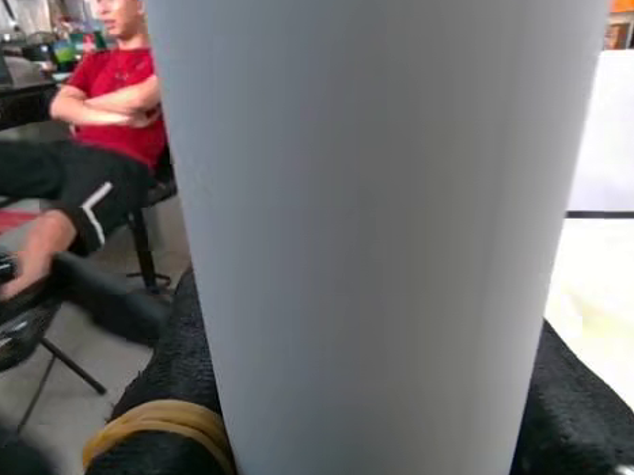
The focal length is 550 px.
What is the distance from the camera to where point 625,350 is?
39.1 centimetres

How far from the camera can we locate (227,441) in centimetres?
6.2

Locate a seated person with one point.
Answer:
[117, 97]

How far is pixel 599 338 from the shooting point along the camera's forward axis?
1.342 feet

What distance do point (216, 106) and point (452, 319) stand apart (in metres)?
0.03

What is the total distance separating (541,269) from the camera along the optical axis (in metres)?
0.06

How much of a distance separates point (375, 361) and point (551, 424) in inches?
0.87

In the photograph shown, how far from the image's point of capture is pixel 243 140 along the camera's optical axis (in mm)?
53

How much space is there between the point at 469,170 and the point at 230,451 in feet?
0.13

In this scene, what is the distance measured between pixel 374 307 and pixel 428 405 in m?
0.01

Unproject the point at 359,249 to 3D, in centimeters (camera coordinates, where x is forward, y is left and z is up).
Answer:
(5.5, -0.4, -0.1)

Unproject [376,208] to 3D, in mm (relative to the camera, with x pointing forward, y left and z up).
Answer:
(53, -6, 3)

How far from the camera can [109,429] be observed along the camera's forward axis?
59 mm

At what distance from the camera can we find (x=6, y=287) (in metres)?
0.19

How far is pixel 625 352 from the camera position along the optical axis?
0.39 metres
